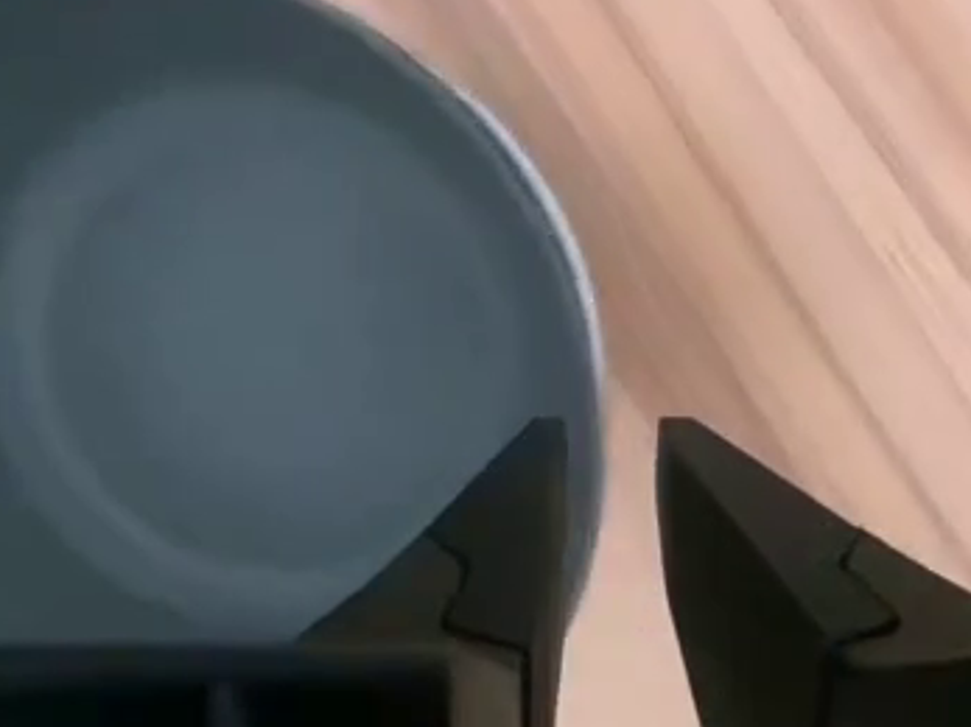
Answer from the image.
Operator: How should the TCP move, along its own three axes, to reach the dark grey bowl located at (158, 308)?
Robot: 10.0 centimeters to the left / 2.2 centimeters down / 10.2 centimeters forward
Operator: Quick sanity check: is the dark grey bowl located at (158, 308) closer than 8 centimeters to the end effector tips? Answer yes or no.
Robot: No
